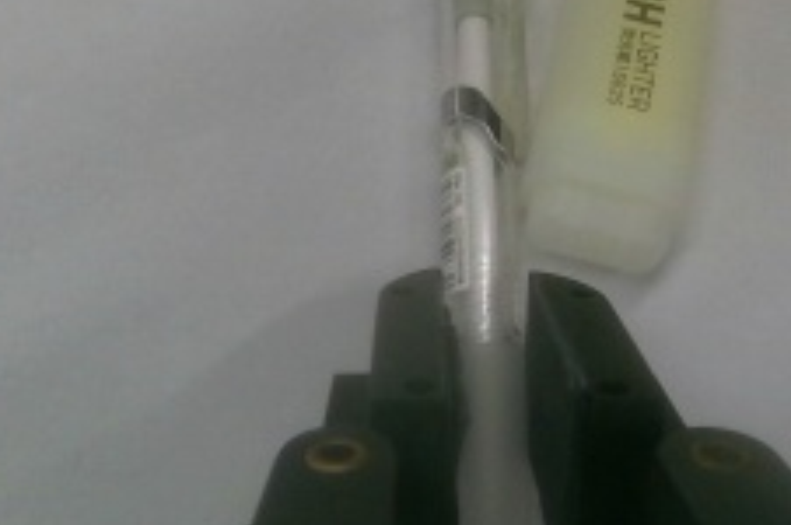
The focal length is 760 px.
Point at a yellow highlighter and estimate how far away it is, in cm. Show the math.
Position in the image: (631, 43)
Edge pixels: (555, 56), (705, 75)
Size in the image = √((705 − 555)² + (75 − 56)²) = 151 px
Actual size ≈ 2.4 cm
Depth = focal length × actual size ÷ size in the image = 760 × 2.4 ÷ 151 = 12.1 cm
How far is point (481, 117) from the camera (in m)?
0.103
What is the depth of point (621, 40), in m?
0.120
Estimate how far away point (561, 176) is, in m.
0.112
